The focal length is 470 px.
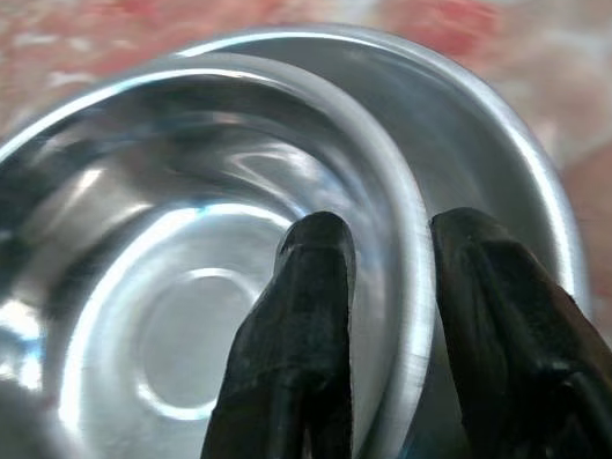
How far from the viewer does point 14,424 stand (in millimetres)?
133

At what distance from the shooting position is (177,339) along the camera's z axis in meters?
0.144

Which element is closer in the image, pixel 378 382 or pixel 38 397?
pixel 378 382

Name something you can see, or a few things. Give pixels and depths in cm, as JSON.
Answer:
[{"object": "bowl", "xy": [163, 296], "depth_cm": 15.1}, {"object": "plate", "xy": [498, 145], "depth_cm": 12.8}]

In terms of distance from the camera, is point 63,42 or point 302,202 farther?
point 63,42

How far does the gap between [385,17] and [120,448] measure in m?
0.186

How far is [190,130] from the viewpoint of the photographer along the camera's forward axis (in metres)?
0.142

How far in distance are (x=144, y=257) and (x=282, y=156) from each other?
61 mm

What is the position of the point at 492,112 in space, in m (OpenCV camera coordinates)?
(0.054, -0.034, 0.131)

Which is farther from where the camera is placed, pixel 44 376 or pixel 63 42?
pixel 63 42

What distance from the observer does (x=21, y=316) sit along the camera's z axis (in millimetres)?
146

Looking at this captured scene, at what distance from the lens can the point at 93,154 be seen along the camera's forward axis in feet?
0.480

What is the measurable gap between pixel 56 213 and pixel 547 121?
6.34 inches

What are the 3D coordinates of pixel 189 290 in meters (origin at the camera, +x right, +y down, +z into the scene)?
(-0.038, 0.020, 0.149)

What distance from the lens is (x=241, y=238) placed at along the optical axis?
14.9 cm

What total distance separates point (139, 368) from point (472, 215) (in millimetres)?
110

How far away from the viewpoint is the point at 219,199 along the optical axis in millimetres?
154

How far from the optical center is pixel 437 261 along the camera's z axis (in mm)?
84
